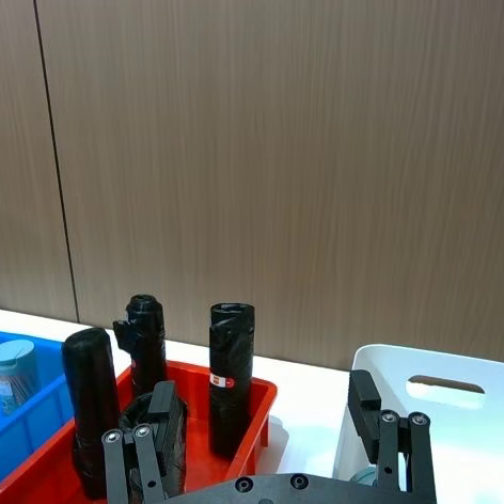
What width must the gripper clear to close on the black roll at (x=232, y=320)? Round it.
0.04 metres
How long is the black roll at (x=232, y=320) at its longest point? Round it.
0.16 metres
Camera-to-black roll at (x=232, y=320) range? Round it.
0.42 metres
